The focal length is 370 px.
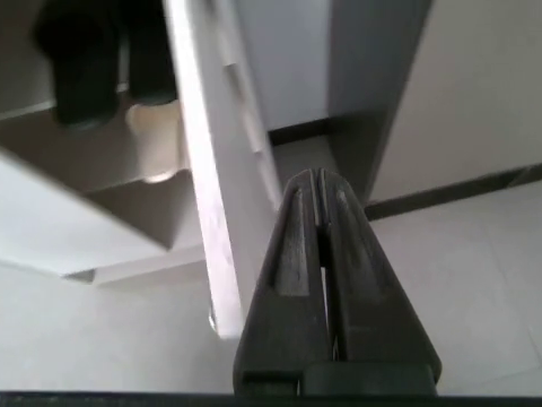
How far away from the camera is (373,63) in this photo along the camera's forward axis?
1.811ft

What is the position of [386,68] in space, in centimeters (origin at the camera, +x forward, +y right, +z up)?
(50.5, 16.2, 18.9)

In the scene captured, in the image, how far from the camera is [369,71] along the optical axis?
1.897 feet

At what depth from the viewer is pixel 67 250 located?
2.572 feet

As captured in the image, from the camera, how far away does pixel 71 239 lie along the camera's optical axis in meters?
0.732

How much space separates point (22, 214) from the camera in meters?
0.588

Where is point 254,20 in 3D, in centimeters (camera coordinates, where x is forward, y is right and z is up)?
(70.0, -3.1, 34.7)

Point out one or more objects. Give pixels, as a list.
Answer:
- open door [213, 170]

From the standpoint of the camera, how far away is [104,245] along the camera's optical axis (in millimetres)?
799

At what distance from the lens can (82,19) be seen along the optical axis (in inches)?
18.35

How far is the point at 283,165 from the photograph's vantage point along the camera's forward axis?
1.134m
